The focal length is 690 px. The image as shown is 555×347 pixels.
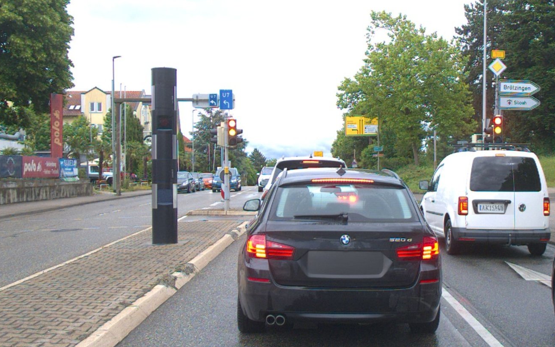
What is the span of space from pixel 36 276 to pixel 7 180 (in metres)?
23.9

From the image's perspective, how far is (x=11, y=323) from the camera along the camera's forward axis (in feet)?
20.5

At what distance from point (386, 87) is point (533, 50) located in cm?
1279

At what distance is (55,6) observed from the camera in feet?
134

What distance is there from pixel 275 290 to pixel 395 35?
52.2 metres

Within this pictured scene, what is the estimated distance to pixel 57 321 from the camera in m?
6.38

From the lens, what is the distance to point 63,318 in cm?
639

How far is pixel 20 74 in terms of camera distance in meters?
38.7

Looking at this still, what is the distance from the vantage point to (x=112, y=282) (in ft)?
27.3

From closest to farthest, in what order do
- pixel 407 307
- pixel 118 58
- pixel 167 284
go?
pixel 407 307
pixel 167 284
pixel 118 58

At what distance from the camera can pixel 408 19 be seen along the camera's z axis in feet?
181

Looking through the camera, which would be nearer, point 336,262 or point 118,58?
point 336,262

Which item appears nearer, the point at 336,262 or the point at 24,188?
the point at 336,262

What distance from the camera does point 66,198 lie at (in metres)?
37.3

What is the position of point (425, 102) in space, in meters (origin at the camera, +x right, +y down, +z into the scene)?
(11.73, -5.34, 53.50)

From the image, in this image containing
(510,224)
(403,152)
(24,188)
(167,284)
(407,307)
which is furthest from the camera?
(403,152)

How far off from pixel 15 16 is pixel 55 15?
2574 mm

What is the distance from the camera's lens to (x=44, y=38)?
39.5 meters

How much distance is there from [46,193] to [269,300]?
31.1 m

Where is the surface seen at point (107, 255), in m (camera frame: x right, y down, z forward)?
(-2.62, 1.21, 10.91)

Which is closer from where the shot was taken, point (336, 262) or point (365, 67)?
point (336, 262)

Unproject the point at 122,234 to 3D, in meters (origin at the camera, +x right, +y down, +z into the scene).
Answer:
(-3.48, 1.31, 15.83)

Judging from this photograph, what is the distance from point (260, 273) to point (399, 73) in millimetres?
48806
